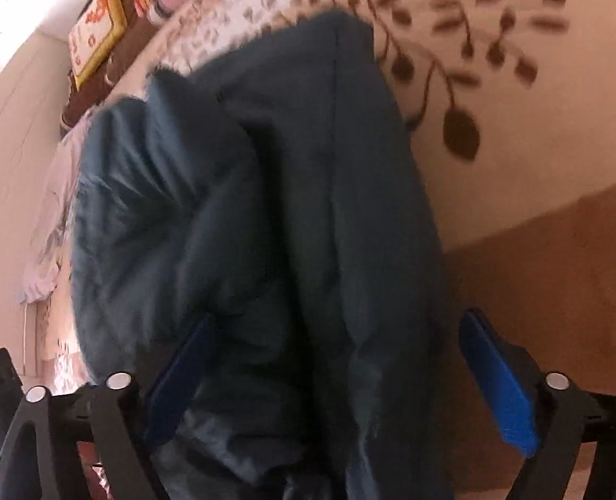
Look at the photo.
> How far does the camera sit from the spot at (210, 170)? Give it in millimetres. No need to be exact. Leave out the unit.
109
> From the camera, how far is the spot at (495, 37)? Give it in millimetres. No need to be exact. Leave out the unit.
147
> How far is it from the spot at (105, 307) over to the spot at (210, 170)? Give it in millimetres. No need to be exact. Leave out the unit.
77
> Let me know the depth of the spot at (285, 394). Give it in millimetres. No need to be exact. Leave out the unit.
112
